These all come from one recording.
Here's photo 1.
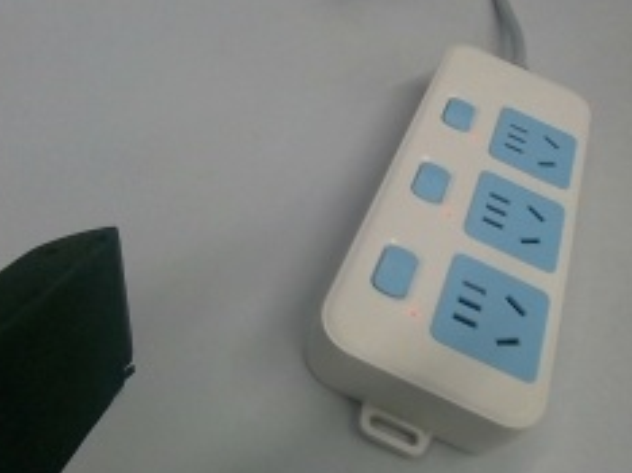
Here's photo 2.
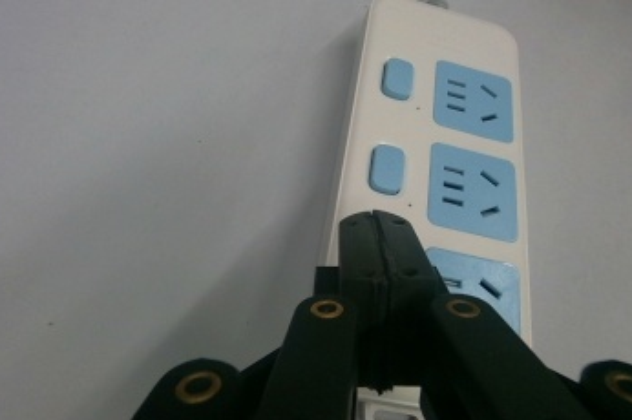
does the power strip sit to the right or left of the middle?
right
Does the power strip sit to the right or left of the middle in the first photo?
right
